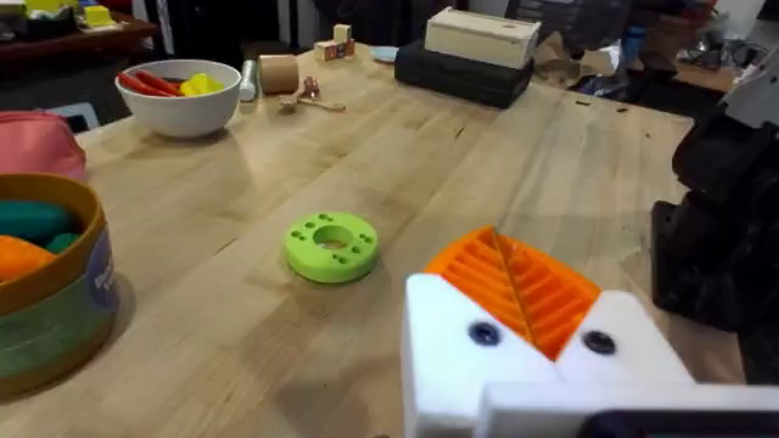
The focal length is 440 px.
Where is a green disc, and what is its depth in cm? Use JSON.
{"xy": [331, 239], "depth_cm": 44.0}
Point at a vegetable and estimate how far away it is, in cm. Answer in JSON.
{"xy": [147, 78], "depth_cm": 59.4}
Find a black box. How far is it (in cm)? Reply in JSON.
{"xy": [482, 83], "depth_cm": 77.5}
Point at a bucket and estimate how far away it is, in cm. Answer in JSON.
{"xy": [61, 299], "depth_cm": 27.0}
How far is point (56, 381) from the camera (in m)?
0.301
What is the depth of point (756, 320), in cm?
39.1
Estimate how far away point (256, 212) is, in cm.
47.8
